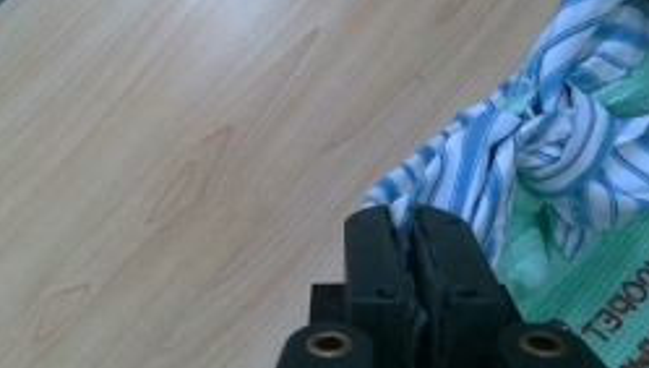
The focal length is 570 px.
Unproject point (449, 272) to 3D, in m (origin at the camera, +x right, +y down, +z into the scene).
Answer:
(0.018, 0.013, 0.081)

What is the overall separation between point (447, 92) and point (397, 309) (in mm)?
209

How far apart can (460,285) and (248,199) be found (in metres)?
0.192

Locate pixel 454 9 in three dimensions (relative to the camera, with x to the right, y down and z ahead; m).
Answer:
(0.067, -0.090, 0.296)

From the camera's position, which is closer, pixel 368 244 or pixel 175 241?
pixel 368 244

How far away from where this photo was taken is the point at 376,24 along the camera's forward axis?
0.299 meters

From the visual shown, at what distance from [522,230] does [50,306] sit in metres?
0.207

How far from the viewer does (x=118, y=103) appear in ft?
0.994

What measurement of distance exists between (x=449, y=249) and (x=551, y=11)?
0.238 metres

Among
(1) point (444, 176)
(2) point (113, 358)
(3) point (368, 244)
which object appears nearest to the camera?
(3) point (368, 244)

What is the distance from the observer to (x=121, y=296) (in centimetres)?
24.9

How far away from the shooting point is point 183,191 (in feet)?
0.885

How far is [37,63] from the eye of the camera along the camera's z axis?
327 mm

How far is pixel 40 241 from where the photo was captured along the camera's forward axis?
0.270 m

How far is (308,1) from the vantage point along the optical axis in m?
0.315

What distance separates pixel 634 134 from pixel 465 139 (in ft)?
0.151

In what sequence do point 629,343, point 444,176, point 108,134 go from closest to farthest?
point 444,176 < point 629,343 < point 108,134

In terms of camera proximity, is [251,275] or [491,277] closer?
[491,277]

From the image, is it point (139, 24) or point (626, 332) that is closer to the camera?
point (626, 332)

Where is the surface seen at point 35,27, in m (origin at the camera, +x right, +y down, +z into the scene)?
(-0.169, -0.091, 0.341)

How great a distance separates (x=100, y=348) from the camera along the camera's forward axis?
0.239 meters

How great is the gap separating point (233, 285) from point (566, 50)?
0.532 ft

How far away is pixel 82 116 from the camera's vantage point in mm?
303
